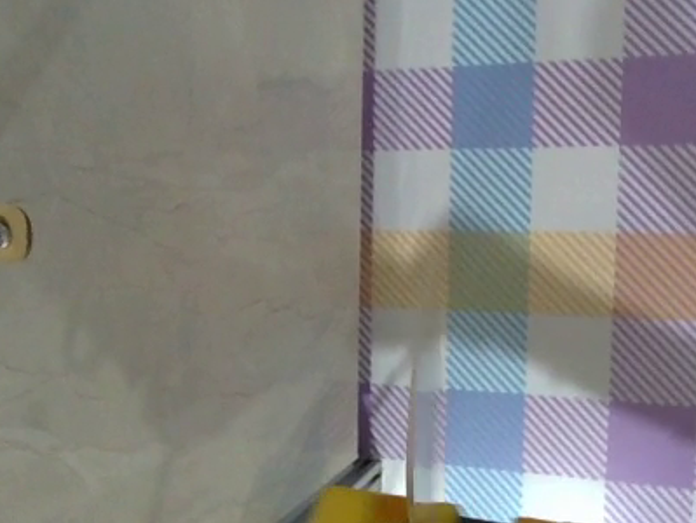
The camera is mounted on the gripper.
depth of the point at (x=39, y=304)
32.3 cm
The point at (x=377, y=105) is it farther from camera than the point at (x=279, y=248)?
yep
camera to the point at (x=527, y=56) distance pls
71.6 cm
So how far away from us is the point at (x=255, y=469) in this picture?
51.1 cm
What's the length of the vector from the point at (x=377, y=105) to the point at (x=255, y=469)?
43.6 cm
